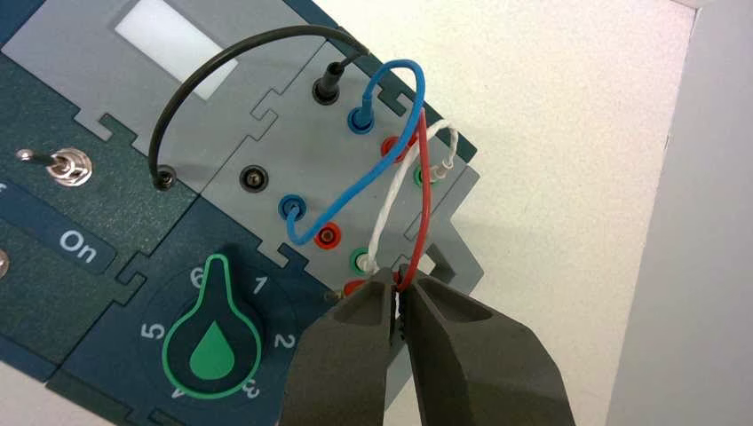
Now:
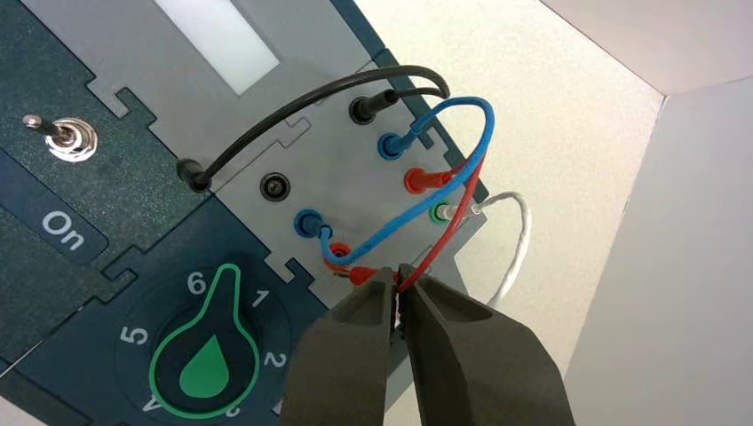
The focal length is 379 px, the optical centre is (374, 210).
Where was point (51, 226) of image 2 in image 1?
[67, 244]
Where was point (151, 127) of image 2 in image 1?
[134, 144]
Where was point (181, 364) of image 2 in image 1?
[189, 350]
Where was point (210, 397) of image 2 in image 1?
[221, 377]
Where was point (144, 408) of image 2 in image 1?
[172, 395]
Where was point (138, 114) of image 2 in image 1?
[121, 134]
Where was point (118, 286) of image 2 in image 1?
[132, 289]
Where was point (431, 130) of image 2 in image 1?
[401, 98]
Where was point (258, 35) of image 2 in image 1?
[213, 41]
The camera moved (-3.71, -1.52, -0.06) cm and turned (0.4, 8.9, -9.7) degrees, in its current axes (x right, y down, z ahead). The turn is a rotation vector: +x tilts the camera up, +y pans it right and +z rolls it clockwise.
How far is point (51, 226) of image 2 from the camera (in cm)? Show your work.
Same point in image 1: (67, 244)
Lens distortion: small
Without the rotation = (67, 244) rotated by (-0.4, -8.9, 9.7) degrees = (-47, 186)
Shift in x = -47 - 51 = -98 px
Pixels from centre = -47 - 374 = -421 px
Depth = (focal length · move right - pixels from centre · move ahead) / shift = (379 · (-3.71) - (-421) · (-0.06)) / (-98) = (-1406.09 - 25.26) / (-98) = -1431.35 / (-98) = 14.6 cm
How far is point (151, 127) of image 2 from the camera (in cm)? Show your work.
Same point in image 1: (134, 144)
Lens distortion: small
Without the rotation = (134, 144) rotated by (-0.4, -8.9, 9.7) degrees = (60, 89)
Shift in x = 60 - 151 = -91 px
Pixels from centre = 60 - 374 = -314 px
Depth = (focal length · move right - pixels from centre · move ahead) / shift = (379 · (-3.71) - (-314) · (-0.06)) / (-91) = (-1406.09 - 18.84) / (-91) = -1424.93 / (-91) = 15.7 cm
